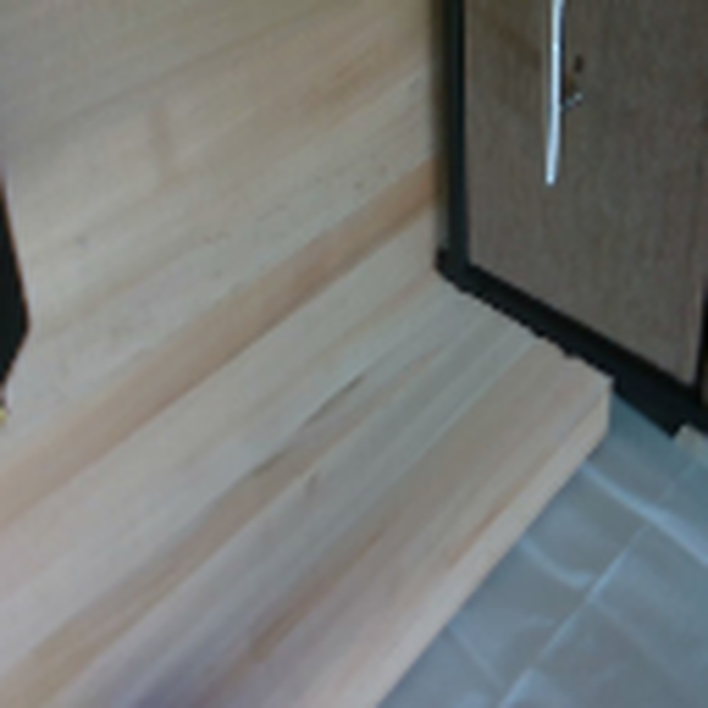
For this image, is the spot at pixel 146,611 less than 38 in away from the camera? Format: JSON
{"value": true}
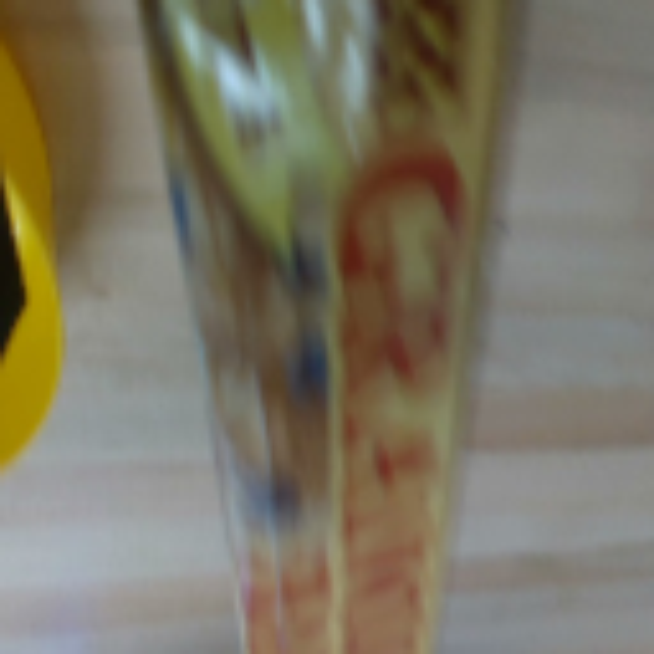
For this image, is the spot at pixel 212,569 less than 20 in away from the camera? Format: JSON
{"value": true}
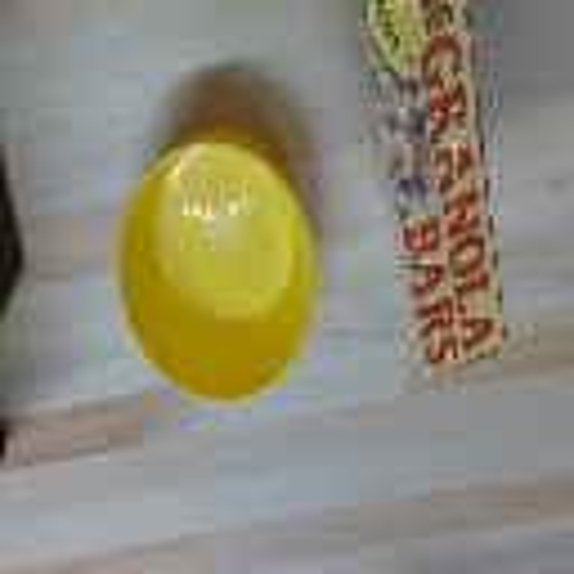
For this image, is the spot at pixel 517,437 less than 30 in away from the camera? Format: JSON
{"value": true}
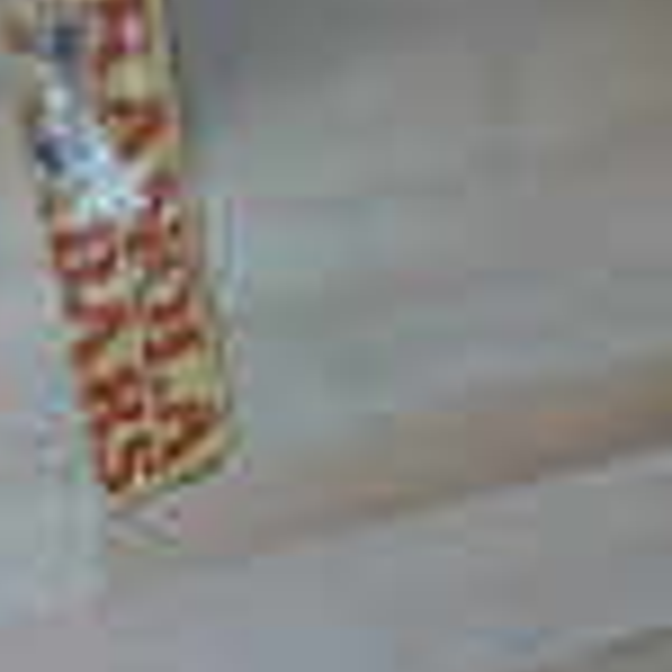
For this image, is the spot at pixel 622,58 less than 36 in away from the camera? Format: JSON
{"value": true}
